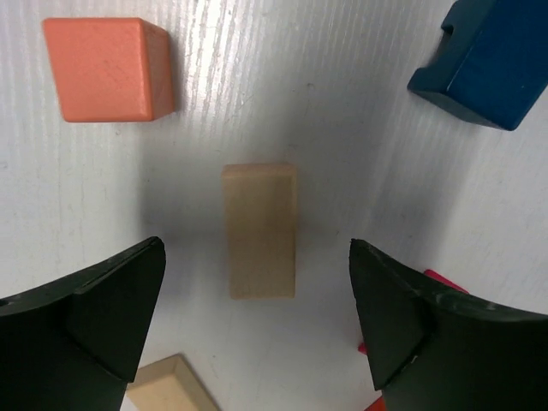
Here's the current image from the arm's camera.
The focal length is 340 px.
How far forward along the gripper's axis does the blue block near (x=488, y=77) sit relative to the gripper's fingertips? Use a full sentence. Measured along the approach axis, the fingertips are short of the blue block near (x=488, y=77) by 0.6 inches.
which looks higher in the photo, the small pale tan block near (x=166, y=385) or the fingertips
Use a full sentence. In the photo, the fingertips appear higher than the small pale tan block near (x=166, y=385).
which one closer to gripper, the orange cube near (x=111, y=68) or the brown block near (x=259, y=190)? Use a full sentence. Between the orange cube near (x=111, y=68) and the brown block near (x=259, y=190), my fingertips are closest to the brown block.
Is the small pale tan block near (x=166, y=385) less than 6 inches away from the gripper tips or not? yep
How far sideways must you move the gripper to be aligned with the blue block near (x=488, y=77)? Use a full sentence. The arm's lateral step to align the jaws with the blue block near (x=488, y=77) is 2.9 inches right.
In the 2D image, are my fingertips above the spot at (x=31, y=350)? Yep.
